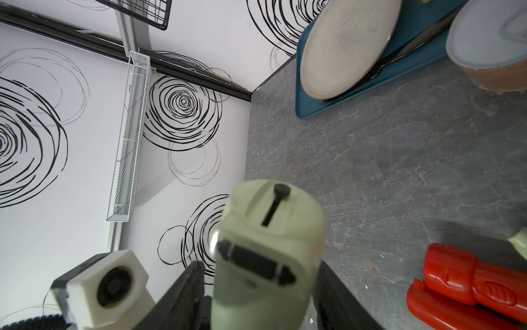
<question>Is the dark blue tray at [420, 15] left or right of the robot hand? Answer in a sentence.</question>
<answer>The dark blue tray is positioned to the gripper's right.</answer>
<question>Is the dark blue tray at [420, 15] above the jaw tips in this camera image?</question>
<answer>Yes.</answer>
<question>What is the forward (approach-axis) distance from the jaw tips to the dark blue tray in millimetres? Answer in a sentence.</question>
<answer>Along the gripper's pointing direction, the dark blue tray lies ahead of the fingertips by 248 mm.</answer>
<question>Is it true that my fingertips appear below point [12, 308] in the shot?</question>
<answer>No.</answer>
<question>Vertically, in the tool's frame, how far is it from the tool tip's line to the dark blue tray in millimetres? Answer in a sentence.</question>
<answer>The TCP, moving up or down in the tool frame to center on the dark blue tray, needs to go 145 mm up.</answer>
